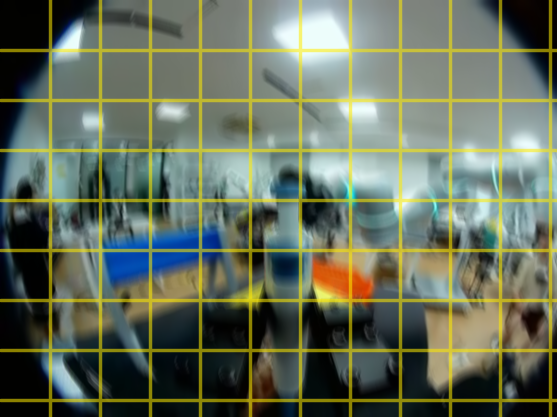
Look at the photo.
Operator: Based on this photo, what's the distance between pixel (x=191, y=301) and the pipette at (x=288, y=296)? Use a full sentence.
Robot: The Euclidean distance from pixel (x=191, y=301) to the pipette at (x=288, y=296) measures 1.8 ft.
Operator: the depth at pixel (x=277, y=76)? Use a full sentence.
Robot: Pixel (x=277, y=76) has a depth from the camera of 6.3 ft.
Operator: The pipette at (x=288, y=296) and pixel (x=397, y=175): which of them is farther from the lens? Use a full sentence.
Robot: Between the pipette at (x=288, y=296) and pixel (x=397, y=175), the greater distance from the camera belongs to pixel (x=397, y=175).
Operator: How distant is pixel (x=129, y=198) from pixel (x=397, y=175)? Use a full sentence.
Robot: Taking depth into account, pixel (x=397, y=175) and pixel (x=129, y=198) are 25.2 ft apart.
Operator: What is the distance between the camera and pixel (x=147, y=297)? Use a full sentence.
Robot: The distance from the camera to pixel (x=147, y=297) comes out to 4.5 ft.
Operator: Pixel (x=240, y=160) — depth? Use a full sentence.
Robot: The distance from the camera to pixel (x=240, y=160) is 18.3 ft.
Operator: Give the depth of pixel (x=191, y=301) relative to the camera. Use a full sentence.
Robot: The depth of pixel (x=191, y=301) is 1.6 ft.
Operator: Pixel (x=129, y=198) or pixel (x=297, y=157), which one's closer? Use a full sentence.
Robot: When pixel (x=297, y=157) and pixel (x=129, y=198) are compared by distance to the camera, the closer is pixel (x=129, y=198).
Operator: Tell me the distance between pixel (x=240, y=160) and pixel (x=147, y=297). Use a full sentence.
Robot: Pixel (x=240, y=160) and pixel (x=147, y=297) sit about 16.4 ft from each other.
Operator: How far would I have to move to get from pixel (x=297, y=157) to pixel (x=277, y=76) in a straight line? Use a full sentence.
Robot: In the real scene, pixel (x=297, y=157) and pixel (x=277, y=76) are separated by 13.3 ft, point to point.
